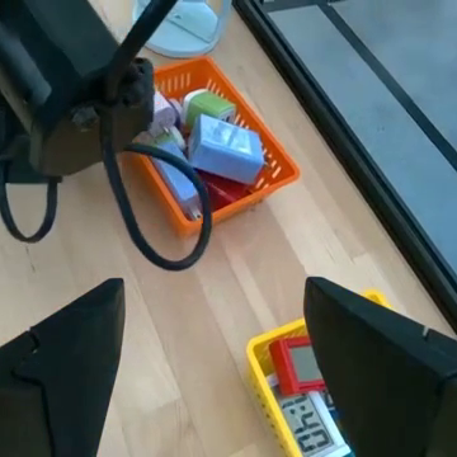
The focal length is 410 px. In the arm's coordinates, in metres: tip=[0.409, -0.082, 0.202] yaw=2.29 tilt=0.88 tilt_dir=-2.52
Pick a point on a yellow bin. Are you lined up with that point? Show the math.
Yellow bin: pixel (304, 380)
Where the gripper would land, going straight down: (158, 398)
Offset right in the image ≈ 0.090 m
Offset up in the image ≈ 0.007 m
Image right, in the arm's axes = (cos(yaw), sin(yaw)) = (cos(2.29), sin(2.29)) = (-0.659, 0.752)
Image up, in the arm's axes = (-sin(yaw), cos(yaw)) = (-0.752, -0.659)
Move = offset right × image right + offset up × image up = 0.090 × (-0.659, 0.752) + 0.007 × (-0.752, -0.659) = (-0.065, 0.063) m
Goal = tip + move = (0.409, -0.082) + (-0.065, 0.063) = (0.344, -0.019) m
Distance to move = √((-0.065)² + 0.063²) = 0.091 m
Lined up (within 0.02 m)? 0.091 ≥ 0.02, so no
